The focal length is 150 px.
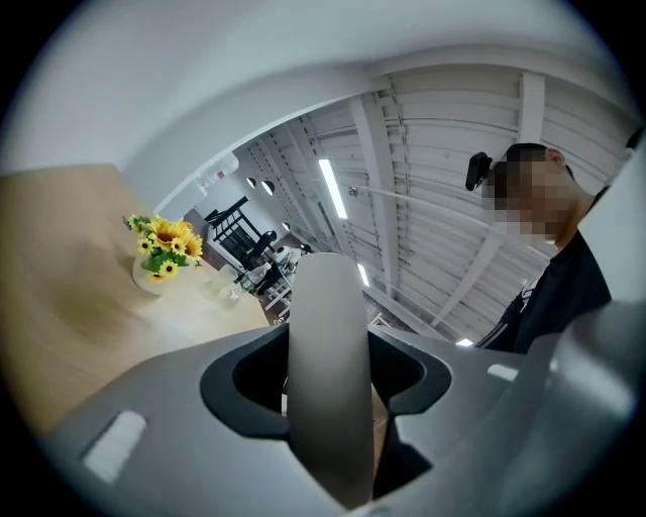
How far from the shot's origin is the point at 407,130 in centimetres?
142.4

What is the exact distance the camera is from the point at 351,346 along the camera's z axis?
94mm

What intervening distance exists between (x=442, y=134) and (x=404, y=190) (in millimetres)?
1022

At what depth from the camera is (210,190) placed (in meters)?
4.313

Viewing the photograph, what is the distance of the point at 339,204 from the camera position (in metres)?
2.748

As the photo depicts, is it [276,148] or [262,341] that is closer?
[262,341]

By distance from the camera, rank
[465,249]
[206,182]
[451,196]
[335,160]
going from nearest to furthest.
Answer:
[206,182] → [451,196] → [465,249] → [335,160]

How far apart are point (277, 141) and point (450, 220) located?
4.743 m

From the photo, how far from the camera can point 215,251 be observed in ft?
9.689

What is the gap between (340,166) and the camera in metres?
2.818

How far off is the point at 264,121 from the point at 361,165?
2.081 m

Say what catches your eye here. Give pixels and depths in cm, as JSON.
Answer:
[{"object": "handset", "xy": [325, 333], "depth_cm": 9.6}]

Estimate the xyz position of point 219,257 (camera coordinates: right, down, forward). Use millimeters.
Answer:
(-2281, 65, 2934)

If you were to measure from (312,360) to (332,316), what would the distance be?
3.2 cm

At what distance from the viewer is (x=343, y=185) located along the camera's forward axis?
321.0 centimetres

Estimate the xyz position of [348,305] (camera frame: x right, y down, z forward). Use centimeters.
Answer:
(1.7, 3.6, 10.5)

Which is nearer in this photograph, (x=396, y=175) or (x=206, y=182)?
(x=206, y=182)

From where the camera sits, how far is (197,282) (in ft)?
1.540
